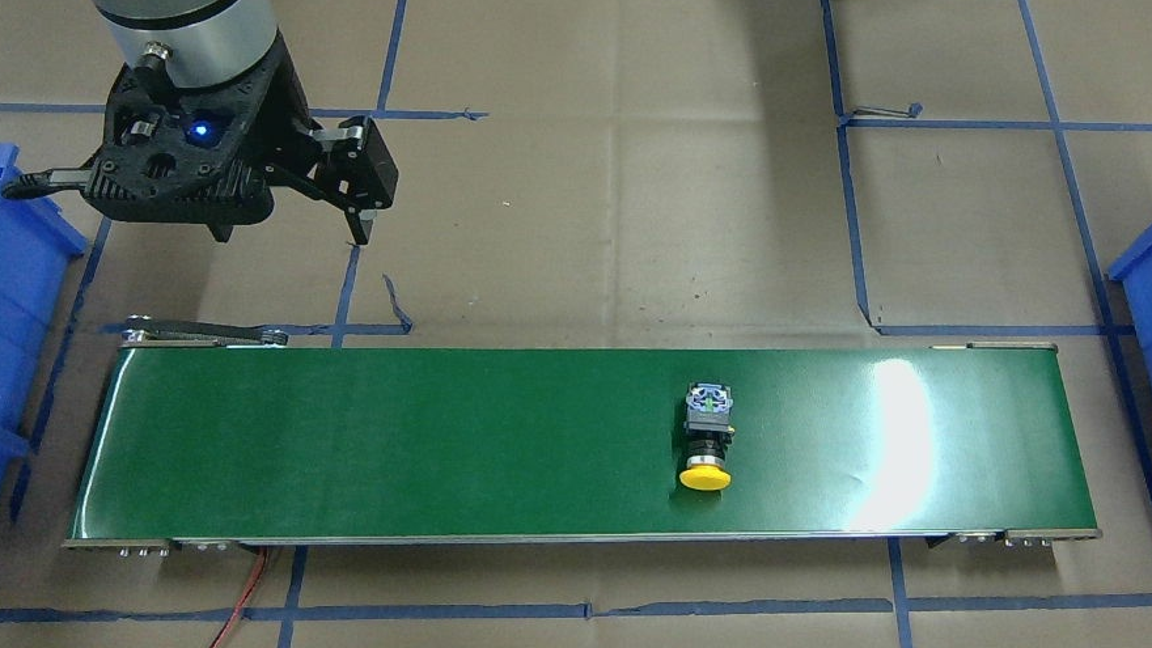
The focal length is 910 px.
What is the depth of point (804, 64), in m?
1.027
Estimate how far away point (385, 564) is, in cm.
74.4
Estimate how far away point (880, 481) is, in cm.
73.0
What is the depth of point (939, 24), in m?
1.057
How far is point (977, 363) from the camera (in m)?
0.781
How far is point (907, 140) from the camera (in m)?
0.982
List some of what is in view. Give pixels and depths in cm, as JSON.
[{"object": "red black wire pair", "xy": [263, 557], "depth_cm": 73.6}]
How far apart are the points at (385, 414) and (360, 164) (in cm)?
28.2
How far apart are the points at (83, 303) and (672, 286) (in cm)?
54.3
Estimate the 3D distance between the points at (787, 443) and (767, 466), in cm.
2.5
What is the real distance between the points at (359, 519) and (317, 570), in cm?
8.8
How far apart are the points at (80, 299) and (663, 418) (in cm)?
55.5
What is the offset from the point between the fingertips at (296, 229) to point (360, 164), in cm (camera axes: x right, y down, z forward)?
6.9, -4.2, -7.2
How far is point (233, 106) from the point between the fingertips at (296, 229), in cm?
17.1
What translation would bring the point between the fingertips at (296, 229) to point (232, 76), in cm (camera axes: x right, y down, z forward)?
3.2, -8.4, -15.1
